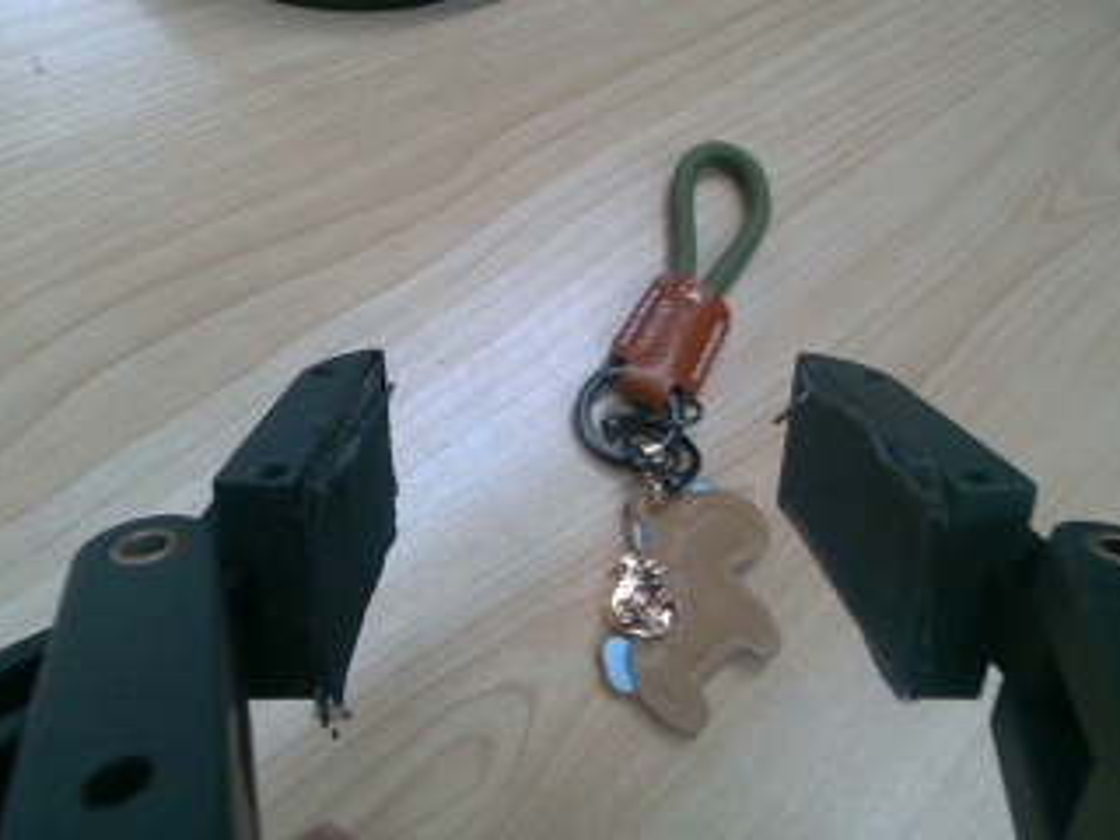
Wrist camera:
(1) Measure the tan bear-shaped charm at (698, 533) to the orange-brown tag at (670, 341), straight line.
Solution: 2.0 inches
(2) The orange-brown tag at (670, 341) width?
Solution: 0.9 inches
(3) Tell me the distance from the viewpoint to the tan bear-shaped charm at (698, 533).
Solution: 7.2 inches
